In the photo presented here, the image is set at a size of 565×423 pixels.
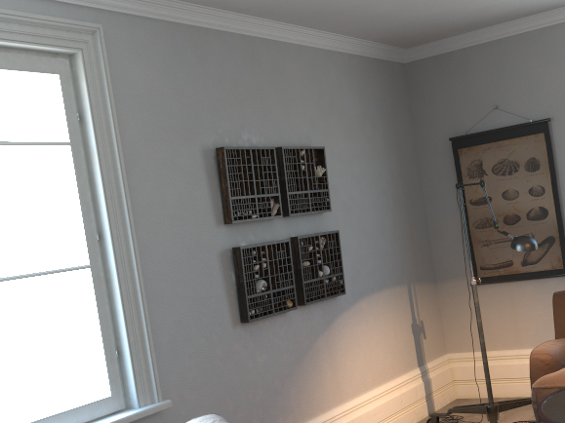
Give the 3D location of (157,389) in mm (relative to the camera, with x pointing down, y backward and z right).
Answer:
(837, -4085, -585)

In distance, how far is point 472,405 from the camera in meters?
5.49

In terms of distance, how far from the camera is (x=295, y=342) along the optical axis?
508cm

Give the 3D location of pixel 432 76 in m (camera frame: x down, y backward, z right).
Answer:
(-1.03, -6.61, 1.15)

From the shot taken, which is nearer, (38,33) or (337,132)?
(38,33)

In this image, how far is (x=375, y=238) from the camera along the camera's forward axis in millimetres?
6013

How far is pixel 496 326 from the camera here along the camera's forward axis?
643 centimetres

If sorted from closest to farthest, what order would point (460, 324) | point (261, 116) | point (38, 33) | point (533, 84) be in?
point (38, 33) < point (261, 116) < point (533, 84) < point (460, 324)

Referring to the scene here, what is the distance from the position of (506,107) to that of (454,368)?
6.69 ft

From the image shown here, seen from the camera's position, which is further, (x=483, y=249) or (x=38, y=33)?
(x=483, y=249)

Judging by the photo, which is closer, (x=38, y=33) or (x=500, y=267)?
(x=38, y=33)

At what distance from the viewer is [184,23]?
4686mm

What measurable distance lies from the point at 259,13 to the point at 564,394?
8.80ft

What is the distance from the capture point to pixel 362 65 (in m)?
6.20

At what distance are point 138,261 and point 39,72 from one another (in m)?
0.94

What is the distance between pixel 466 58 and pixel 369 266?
1794 millimetres

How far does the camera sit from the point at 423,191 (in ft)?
22.0

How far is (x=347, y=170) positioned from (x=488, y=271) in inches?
56.8

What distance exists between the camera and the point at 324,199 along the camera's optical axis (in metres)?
5.45

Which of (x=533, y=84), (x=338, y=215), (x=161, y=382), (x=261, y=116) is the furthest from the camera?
(x=533, y=84)

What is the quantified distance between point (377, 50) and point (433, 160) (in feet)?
3.16

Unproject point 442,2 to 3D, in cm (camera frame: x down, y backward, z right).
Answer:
(-129, -534, 99)

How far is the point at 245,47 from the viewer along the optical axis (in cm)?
510
